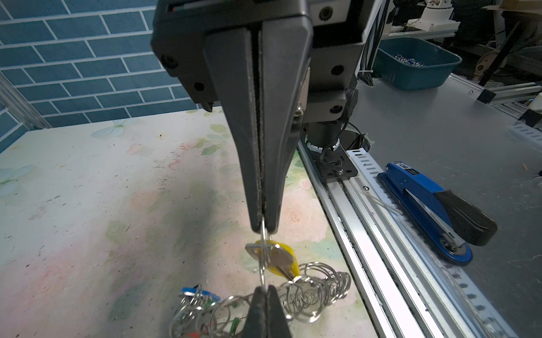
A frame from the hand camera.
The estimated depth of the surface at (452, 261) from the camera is 0.244 m.
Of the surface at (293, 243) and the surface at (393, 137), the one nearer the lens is the surface at (293, 243).
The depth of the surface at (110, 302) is 0.237 m.
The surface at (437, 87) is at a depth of 0.565 m.
